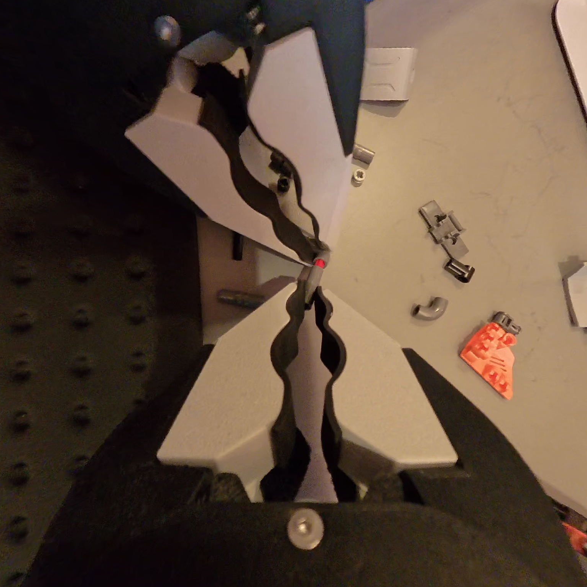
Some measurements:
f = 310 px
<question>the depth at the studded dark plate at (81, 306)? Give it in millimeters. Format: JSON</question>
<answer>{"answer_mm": 147}</answer>
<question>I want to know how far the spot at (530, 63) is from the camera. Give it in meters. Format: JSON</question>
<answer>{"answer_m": 0.216}</answer>
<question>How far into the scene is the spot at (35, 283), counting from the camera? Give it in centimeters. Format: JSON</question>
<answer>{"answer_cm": 14.7}</answer>
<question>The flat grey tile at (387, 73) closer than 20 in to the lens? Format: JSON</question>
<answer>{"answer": true}</answer>
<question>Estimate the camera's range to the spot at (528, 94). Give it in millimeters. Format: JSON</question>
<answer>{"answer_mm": 211}</answer>
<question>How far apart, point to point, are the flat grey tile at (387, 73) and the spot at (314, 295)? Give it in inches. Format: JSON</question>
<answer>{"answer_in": 5.7}</answer>
